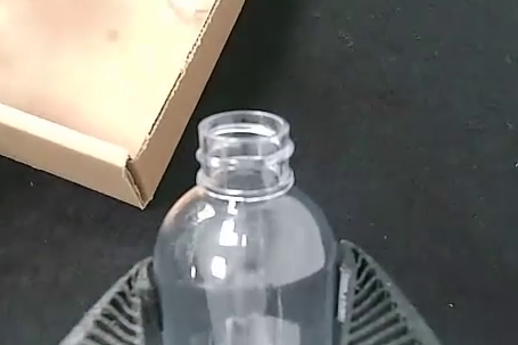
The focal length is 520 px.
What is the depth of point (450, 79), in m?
0.255
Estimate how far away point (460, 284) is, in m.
0.224
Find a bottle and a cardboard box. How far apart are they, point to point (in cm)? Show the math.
Bottle: at (246, 247), depth ≈ 13.0 cm
Cardboard box: at (90, 51), depth ≈ 24.5 cm
Gap in the image plane ≈ 11.5 cm
Depth gap = 24.5 - 13.0 = 11.5 cm
Distance = √(gap in the image plane² + depth gap²) = √(11.5² + 11.5²) = 16.3 cm
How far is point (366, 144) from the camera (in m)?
0.241
